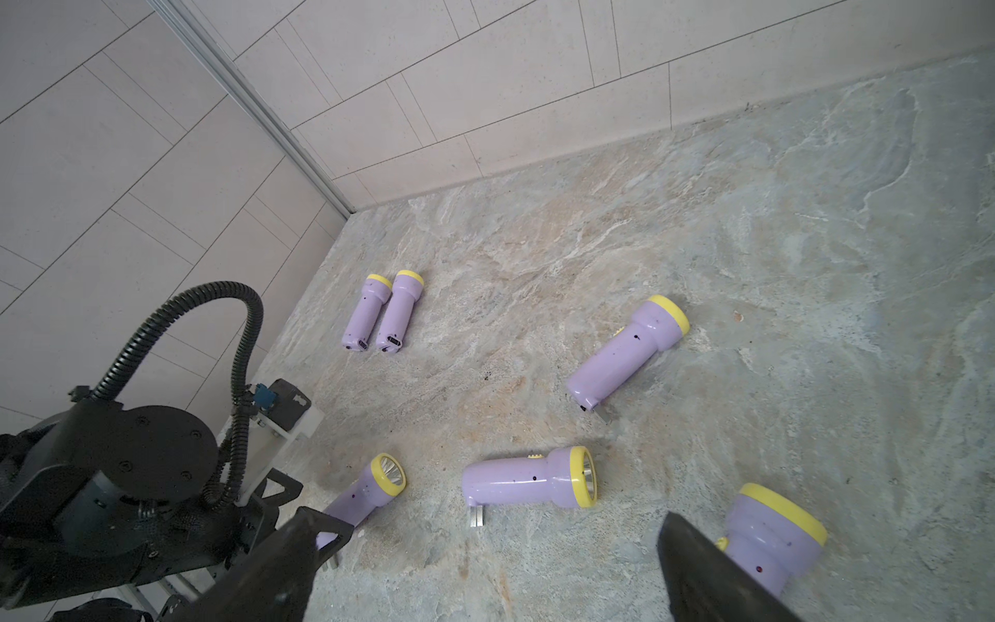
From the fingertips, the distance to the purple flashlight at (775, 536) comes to 0.226 m.
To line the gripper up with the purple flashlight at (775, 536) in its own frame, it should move 0.180 m to the right and 0.113 m down.
